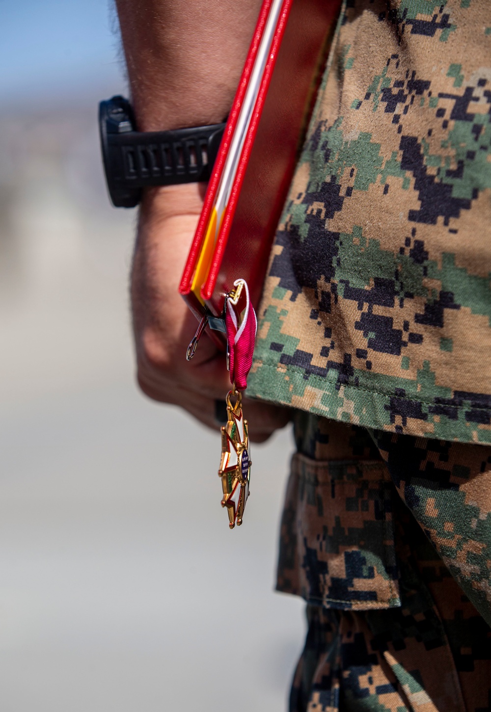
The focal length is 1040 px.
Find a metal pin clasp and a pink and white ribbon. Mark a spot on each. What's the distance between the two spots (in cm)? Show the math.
Metal pin clasp: pixel (196, 338), depth ≈ 46.0 cm
Pink and white ribbon: pixel (241, 336), depth ≈ 44.8 cm
Gap across the image ≈ 2.0 cm
Depth gap = 46.0 - 44.8 = 1.2 cm
Total distance = √(gap across the image² + depth gap²) = √(2.0² + 1.2²) = 2.3 cm
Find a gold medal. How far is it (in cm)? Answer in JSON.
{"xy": [235, 460], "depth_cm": 45.0}
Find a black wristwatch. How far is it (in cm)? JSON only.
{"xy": [150, 153], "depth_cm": 52.3}
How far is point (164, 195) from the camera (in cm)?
53.2
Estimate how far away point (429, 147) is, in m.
0.43
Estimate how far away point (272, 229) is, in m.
0.51
